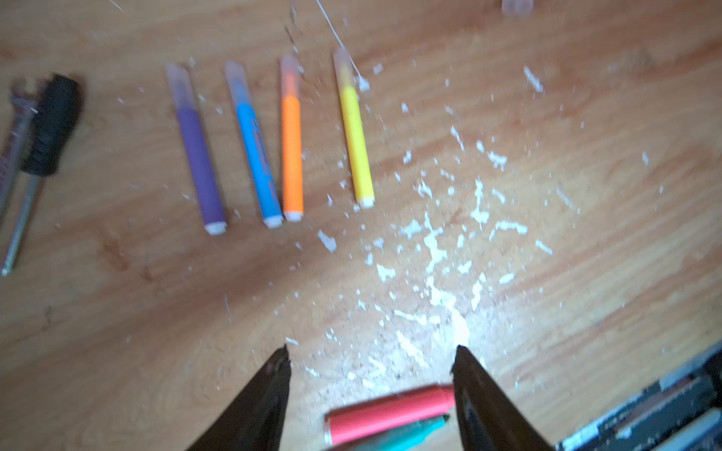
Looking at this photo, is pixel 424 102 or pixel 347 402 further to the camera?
pixel 424 102

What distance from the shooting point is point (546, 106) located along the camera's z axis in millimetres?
256

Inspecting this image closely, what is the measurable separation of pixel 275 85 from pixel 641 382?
424 mm

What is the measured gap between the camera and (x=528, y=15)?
0.870ft

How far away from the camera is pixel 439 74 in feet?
0.810

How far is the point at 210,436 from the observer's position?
2.36 inches

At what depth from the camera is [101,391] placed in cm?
19.0

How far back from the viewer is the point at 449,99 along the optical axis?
245 mm

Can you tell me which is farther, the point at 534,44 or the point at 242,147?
the point at 534,44

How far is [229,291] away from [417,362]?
0.166m

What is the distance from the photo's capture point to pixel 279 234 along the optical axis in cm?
21.5

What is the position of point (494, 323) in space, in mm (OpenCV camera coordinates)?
(114, 90, 227)

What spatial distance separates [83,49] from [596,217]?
48.5cm

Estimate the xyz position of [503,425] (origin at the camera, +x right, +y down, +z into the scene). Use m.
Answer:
(0.035, 0.050, 0.065)

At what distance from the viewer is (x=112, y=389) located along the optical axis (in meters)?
0.191

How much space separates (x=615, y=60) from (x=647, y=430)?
0.343m

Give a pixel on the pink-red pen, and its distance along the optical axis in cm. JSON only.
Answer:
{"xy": [391, 412], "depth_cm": 20.0}
